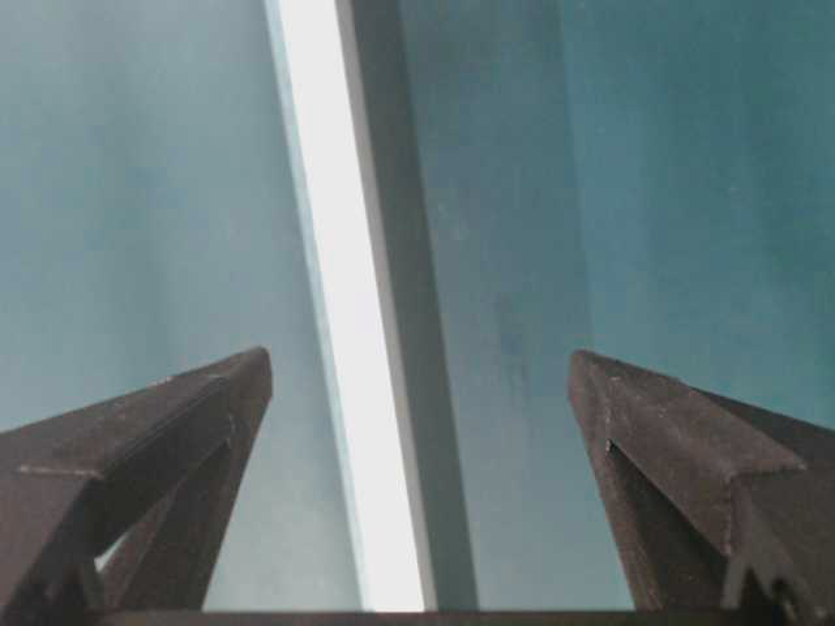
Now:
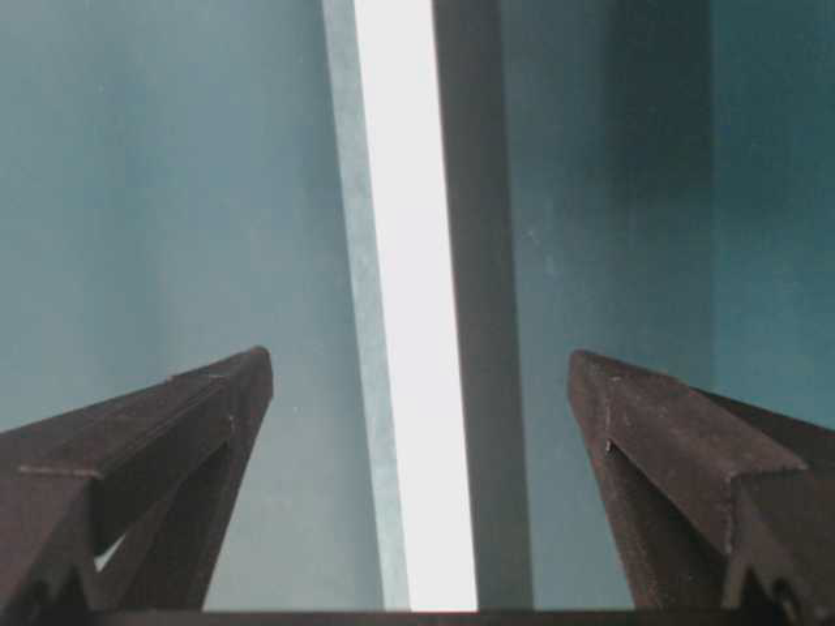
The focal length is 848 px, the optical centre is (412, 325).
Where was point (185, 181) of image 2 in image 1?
[175, 182]
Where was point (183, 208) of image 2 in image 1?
[173, 202]
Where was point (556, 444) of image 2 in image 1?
[472, 373]
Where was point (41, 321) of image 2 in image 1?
[69, 295]
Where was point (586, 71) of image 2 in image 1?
[471, 83]
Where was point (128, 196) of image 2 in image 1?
[132, 196]
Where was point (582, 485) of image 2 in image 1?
[495, 405]
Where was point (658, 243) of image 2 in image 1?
[536, 210]
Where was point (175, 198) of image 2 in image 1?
[167, 196]
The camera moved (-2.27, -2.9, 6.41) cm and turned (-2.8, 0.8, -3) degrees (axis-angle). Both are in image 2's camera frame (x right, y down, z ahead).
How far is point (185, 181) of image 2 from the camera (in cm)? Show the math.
In image 1: (175, 182)
Lens distortion: small
With the camera's turn undone = (175, 182) rotated by (2.8, -0.8, 3) degrees = (169, 126)
Disparity in y = 126 − 181 = -55 px
Pixels from centre = 126 − 325 = -199 px
Depth = (focal length × move down − pixels from centre × move ahead) / disparity = (848 × (-2.9) − (-199) × 6.41) / (-55) = (-2459.2 − (-1275.59)) / (-55) = -1183.61 / (-55) = 21.5 cm
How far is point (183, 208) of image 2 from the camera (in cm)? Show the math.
In image 1: (173, 202)
Lens distortion: small
With the camera's turn undone = (173, 202) rotated by (2.8, -0.8, 3) degrees = (166, 146)
Disparity in y = 146 − 208 = -62 px
Pixels from centre = 146 − 325 = -179 px
Depth = (focal length × move down − pixels from centre × move ahead) / disparity = (848 × (-2.9) − (-179) × 6.41) / (-62) = (-2459.2 − (-1147.39)) / (-62) = -1311.81 / (-62) = 21.2 cm
